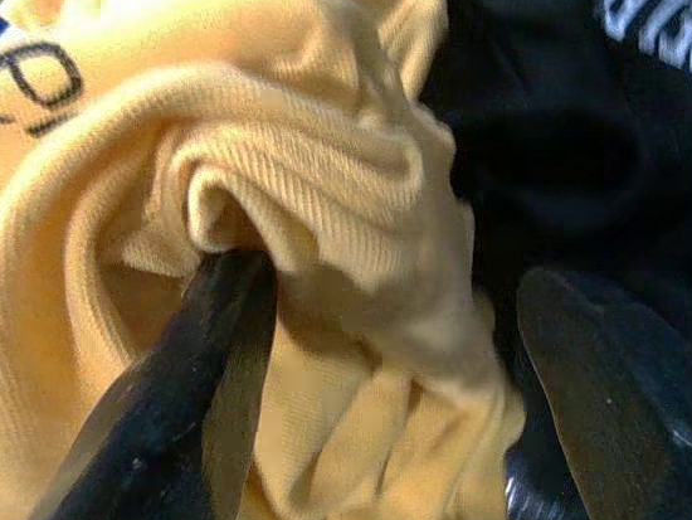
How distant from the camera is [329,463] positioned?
13.2 cm

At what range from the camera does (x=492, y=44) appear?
0.220m

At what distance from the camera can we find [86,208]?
0.077 m

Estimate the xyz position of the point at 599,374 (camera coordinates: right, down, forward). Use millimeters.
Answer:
(36, 16, 71)

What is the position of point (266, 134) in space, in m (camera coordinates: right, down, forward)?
(-0.013, -0.020, 0.080)

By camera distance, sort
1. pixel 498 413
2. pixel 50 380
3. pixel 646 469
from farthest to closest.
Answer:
pixel 498 413
pixel 50 380
pixel 646 469

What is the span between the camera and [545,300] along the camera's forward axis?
92 mm

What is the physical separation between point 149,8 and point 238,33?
15 millimetres

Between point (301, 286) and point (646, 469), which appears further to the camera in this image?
point (301, 286)

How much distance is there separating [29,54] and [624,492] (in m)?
0.108

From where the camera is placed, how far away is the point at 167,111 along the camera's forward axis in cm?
7.6

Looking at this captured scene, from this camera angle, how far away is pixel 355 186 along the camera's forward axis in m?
0.089

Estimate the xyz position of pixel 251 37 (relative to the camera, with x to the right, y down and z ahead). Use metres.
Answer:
(-0.016, -0.037, 0.084)

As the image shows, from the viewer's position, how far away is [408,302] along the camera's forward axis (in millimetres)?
110

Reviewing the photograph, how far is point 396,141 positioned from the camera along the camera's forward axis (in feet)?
0.305

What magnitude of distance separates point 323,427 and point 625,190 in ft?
0.459

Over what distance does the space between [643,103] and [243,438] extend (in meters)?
0.200

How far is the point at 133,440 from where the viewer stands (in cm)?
5.8

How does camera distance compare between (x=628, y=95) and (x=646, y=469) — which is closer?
(x=646, y=469)

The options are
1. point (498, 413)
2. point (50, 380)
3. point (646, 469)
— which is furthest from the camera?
point (498, 413)

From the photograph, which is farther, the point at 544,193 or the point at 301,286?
the point at 544,193

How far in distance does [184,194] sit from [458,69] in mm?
175

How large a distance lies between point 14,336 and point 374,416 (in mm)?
89
